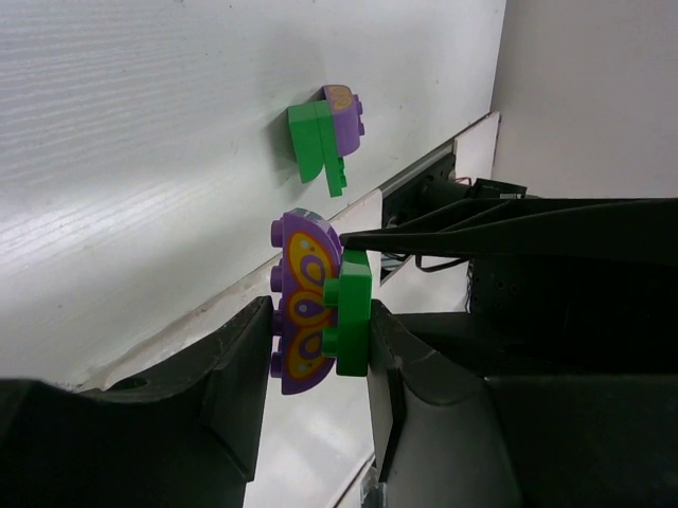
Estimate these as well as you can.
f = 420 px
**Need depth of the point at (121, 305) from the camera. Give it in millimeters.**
approx. 236 mm

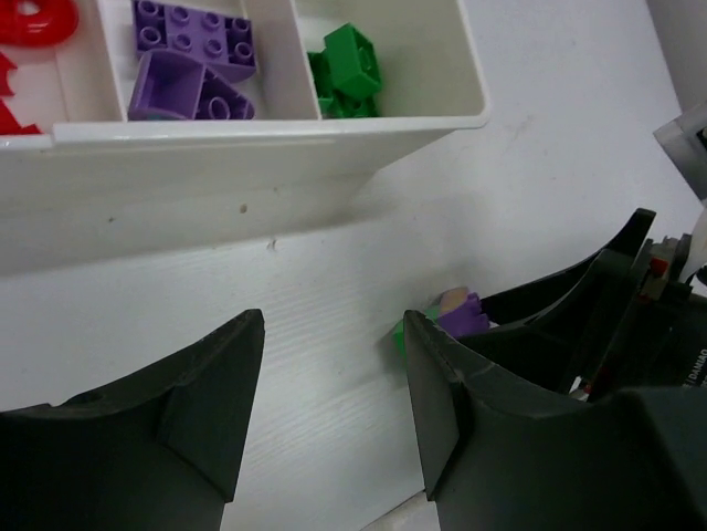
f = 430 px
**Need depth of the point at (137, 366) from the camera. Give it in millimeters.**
approx. 218 mm

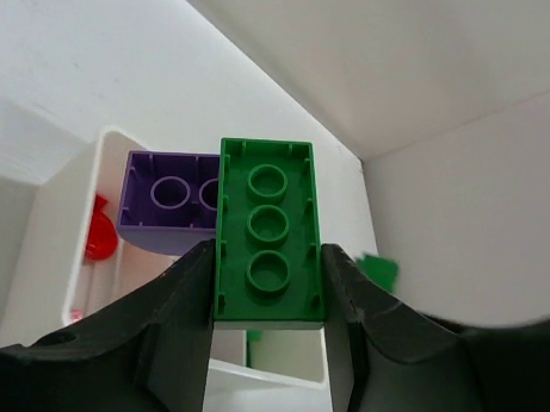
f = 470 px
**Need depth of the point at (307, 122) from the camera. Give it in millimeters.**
approx. 817 mm

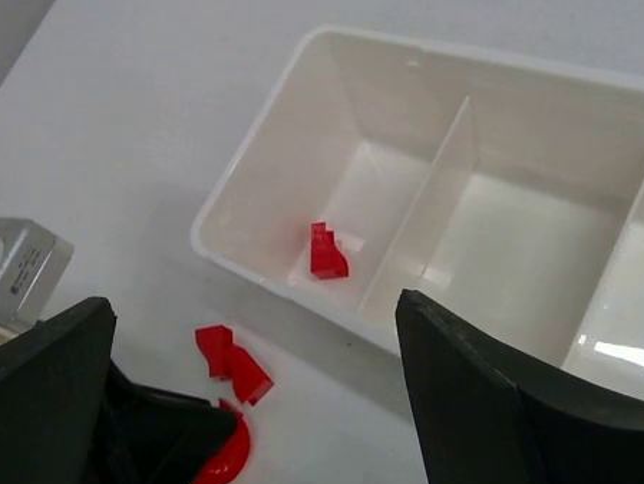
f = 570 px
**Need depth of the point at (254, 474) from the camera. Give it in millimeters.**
approx. 321 mm

